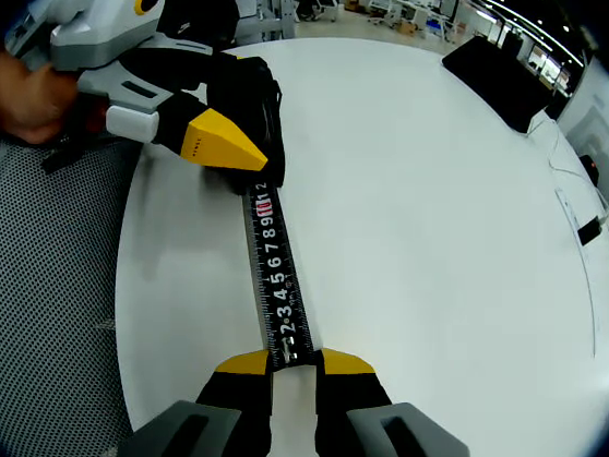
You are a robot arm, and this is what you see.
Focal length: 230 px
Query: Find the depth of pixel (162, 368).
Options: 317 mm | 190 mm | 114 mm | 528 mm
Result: 114 mm
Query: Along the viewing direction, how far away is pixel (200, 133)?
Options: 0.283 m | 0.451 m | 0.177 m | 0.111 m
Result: 0.111 m
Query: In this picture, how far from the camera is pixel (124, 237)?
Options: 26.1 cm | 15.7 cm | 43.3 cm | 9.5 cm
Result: 15.7 cm
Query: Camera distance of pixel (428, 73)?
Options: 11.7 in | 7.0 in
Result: 11.7 in
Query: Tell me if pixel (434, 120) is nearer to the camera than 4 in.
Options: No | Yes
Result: No
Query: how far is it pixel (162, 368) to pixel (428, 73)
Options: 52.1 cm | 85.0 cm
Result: 52.1 cm
